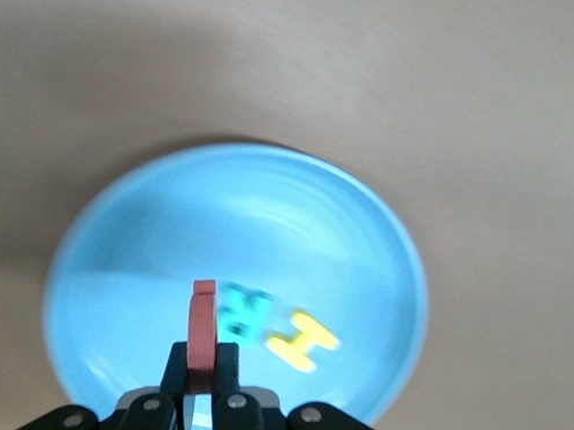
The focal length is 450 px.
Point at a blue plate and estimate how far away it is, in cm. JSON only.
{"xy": [295, 240], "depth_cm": 23.6}
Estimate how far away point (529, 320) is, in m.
0.270
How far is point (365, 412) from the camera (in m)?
0.254
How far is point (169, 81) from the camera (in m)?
0.214
